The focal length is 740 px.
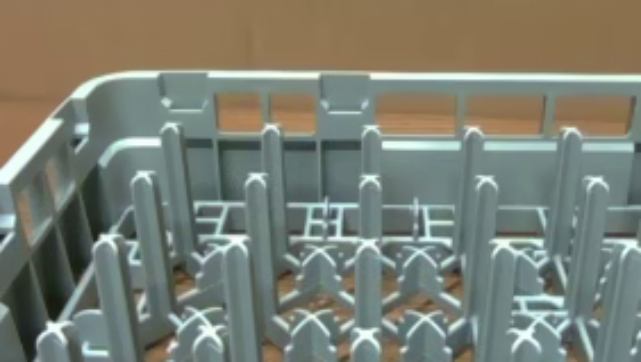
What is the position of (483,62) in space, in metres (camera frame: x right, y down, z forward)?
(0.136, -0.099, 0.602)

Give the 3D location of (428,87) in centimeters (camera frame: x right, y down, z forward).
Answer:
(6.2, -5.3, 41.4)

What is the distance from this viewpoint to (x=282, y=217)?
0.427 meters

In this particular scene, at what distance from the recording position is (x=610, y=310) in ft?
0.970

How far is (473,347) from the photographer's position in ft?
1.231

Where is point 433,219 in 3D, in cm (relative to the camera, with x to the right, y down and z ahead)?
(7.0, 2.3, 45.5)

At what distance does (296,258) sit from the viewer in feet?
1.396

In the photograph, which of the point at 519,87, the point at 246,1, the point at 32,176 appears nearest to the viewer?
the point at 32,176

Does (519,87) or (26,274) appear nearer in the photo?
(26,274)

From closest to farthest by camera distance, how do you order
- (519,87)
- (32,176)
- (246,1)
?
(32,176) < (519,87) < (246,1)

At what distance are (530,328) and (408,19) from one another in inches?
12.04

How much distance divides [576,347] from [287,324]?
0.148m

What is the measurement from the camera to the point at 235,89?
16.44 inches

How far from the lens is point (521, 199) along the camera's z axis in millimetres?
442

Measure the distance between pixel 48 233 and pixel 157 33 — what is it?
304 millimetres

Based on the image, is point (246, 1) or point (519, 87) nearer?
point (519, 87)

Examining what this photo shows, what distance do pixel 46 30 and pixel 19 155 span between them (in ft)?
1.121

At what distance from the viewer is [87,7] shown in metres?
0.621

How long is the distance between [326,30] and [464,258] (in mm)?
263

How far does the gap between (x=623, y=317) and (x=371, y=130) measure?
177mm

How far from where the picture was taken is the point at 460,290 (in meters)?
0.419

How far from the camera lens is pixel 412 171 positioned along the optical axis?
43.9 cm
